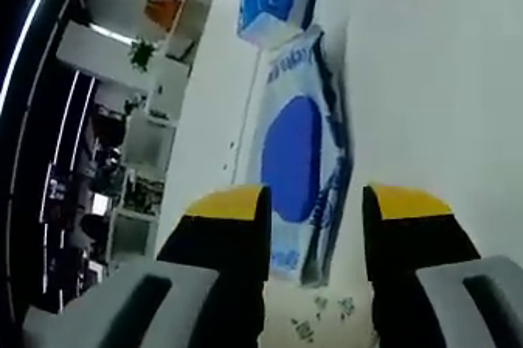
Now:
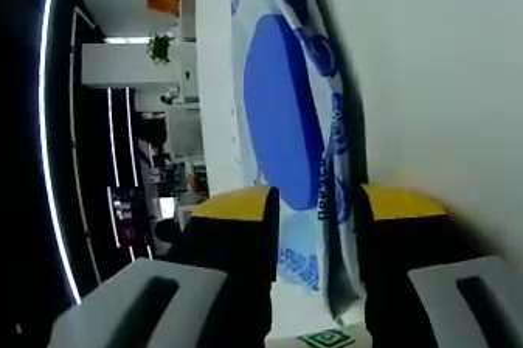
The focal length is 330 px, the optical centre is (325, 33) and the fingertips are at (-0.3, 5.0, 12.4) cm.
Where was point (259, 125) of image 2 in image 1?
[271, 175]
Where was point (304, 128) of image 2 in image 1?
[310, 177]
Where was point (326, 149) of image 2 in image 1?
[322, 186]
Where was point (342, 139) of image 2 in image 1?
[338, 180]
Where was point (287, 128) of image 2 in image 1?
[296, 176]
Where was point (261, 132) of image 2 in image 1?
[271, 179]
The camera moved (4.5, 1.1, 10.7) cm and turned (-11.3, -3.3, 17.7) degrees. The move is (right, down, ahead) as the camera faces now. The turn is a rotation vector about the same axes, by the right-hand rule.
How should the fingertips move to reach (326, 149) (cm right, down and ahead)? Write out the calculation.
Match in image 1: (322, 186)
Lens distortion: too large to triangulate
Depth by eye ≈ 14.0 cm
Right of the camera ≈ 0.1 cm
Down from the camera ≈ 5.1 cm
Offset = (right, down, depth) - fingertips = (0.1, 5.1, 14.0) - (-0.3, 5.0, 12.4) = (0.4, 0.1, 1.6) cm
Between the fingers? no
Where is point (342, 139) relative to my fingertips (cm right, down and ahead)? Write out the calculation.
Match in image 1: (338, 180)
Lens distortion: too large to triangulate
Depth by eye ≈ 13.2 cm
Right of the camera ≈ 0.7 cm
Down from the camera ≈ 4.4 cm
Offset = (right, down, depth) - fingertips = (0.7, 4.4, 13.2) - (-0.3, 5.0, 12.4) = (1.0, -0.6, 0.8) cm
Between the fingers? maybe
